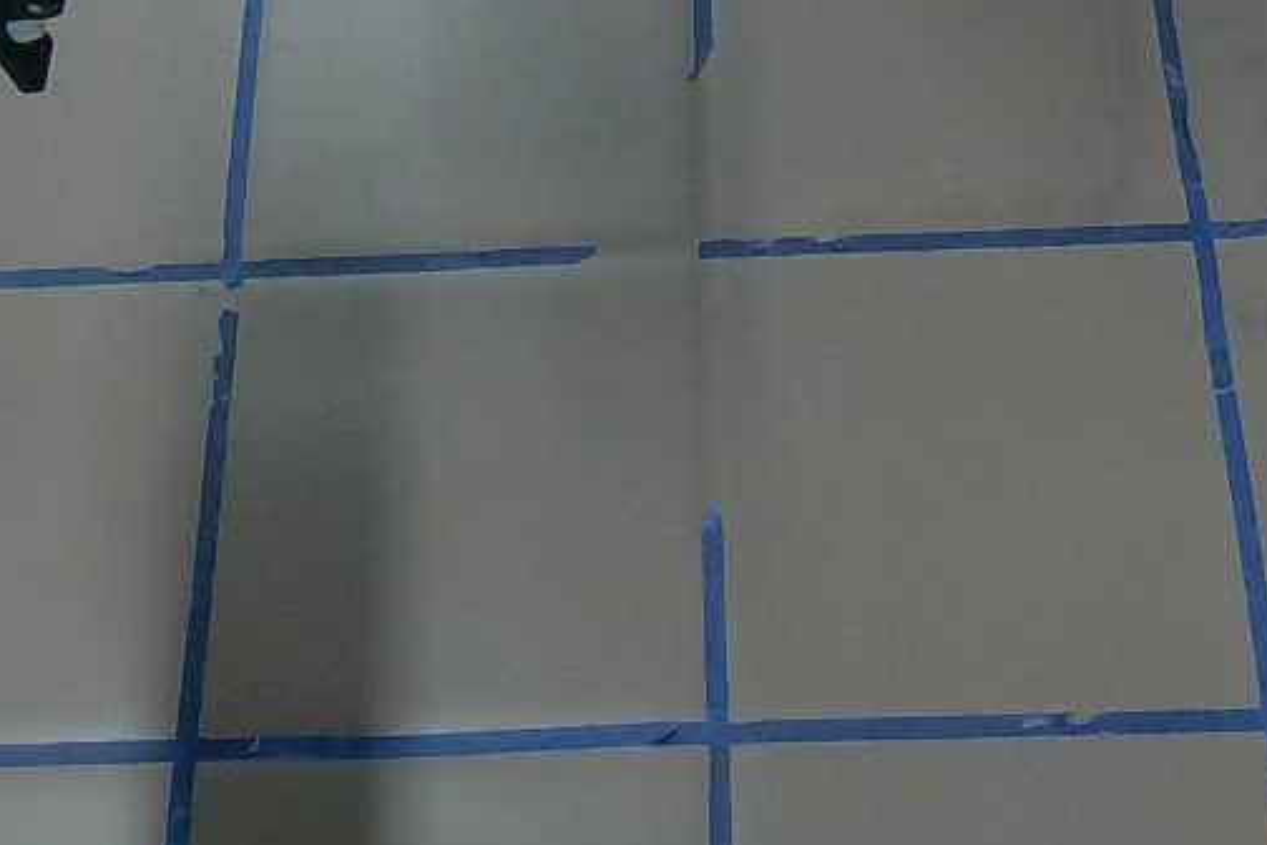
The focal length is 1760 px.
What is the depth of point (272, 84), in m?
0.939
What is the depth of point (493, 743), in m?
0.790
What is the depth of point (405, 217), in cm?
90.1
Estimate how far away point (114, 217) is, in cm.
91.1
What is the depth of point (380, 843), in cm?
77.2
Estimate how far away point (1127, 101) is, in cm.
90.5
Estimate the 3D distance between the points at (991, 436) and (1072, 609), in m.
0.089
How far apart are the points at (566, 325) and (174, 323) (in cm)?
19.9
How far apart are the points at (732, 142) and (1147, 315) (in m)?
0.225
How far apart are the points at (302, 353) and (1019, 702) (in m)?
0.382
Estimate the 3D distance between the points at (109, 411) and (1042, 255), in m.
0.468
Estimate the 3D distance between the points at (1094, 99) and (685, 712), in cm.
37.6
